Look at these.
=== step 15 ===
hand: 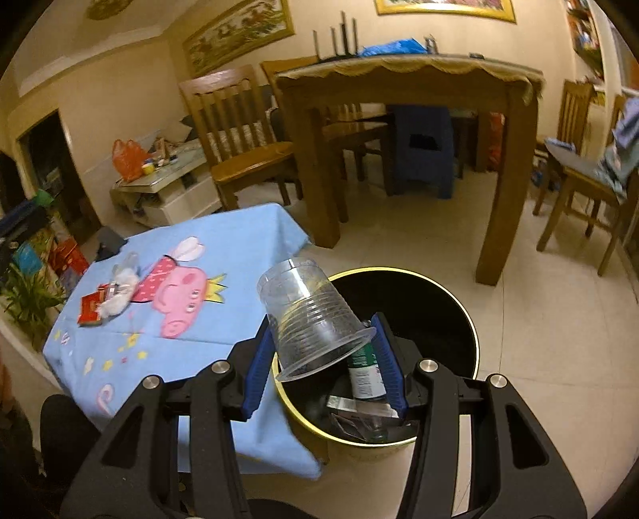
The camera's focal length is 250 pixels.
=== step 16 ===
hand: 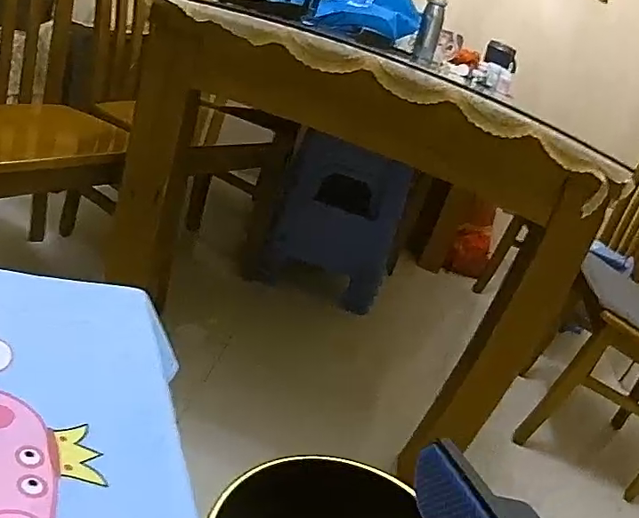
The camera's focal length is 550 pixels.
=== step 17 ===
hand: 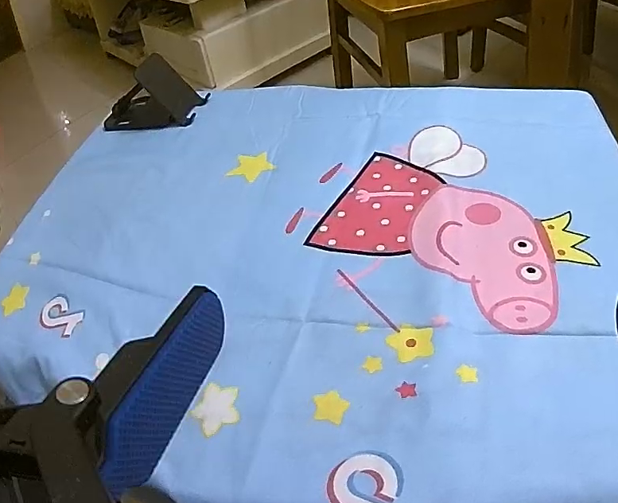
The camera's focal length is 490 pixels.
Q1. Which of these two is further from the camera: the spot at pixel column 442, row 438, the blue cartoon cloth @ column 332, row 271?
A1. the blue cartoon cloth @ column 332, row 271

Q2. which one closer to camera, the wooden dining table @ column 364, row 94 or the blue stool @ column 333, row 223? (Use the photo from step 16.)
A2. the wooden dining table

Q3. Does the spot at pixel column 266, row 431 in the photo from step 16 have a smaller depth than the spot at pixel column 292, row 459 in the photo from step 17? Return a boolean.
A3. false

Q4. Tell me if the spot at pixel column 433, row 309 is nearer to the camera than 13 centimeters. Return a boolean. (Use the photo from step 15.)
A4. false

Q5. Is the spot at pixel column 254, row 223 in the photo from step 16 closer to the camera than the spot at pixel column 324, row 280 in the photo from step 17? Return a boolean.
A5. false

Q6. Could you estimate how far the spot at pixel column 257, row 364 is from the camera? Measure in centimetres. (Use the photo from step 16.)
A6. roughly 130.2 centimeters

